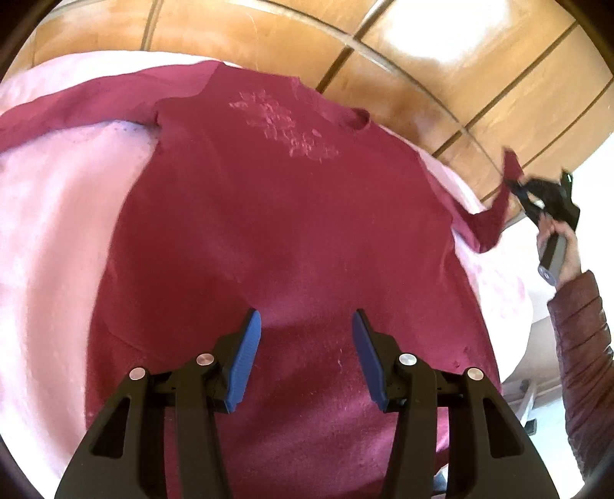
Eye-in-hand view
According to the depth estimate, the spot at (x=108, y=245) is 0.11 m from the camera.
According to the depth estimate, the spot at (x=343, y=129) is 0.30 m from the camera.
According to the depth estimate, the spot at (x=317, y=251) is 0.18 m from the camera.
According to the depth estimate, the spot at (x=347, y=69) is 0.38 m from the camera.
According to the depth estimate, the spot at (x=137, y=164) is 0.15 m from the camera.
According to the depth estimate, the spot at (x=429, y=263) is 0.25 m from the camera.
